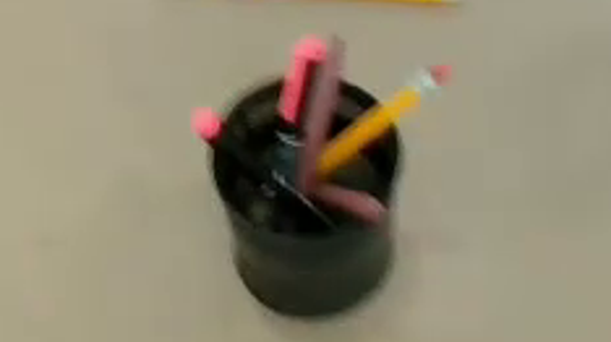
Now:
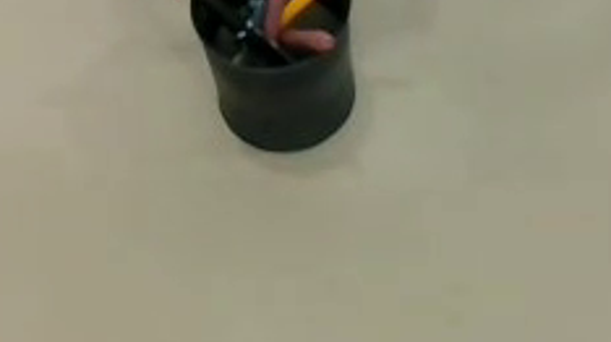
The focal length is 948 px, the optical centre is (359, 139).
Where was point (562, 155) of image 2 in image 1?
out of view
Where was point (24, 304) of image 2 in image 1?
out of view
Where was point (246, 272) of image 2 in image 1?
out of view
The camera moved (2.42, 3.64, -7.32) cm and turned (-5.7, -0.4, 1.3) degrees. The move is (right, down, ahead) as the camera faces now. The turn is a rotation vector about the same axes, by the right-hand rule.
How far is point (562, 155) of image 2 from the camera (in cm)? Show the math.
Match in image 1: out of view, so can't triangulate
Depth ≈ 54.6 cm
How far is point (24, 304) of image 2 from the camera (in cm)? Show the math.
Match in image 1: out of view, so can't triangulate
Depth ≈ 51.0 cm
